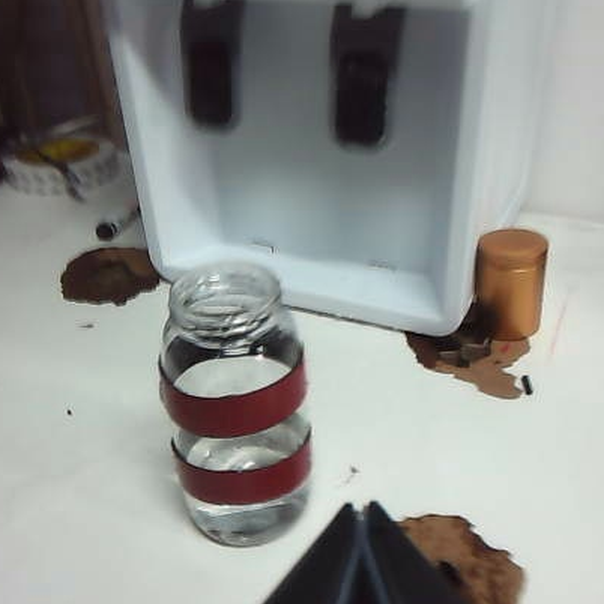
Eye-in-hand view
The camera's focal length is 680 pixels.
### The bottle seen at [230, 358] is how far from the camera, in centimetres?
27.8 centimetres

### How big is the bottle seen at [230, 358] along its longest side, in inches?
5.3 inches

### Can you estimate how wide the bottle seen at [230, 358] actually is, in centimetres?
5.8 centimetres

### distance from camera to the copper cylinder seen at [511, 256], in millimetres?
449 millimetres

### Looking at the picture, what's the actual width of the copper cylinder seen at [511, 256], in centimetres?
4.4 centimetres

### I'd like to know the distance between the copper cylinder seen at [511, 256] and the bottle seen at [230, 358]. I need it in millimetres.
240 millimetres

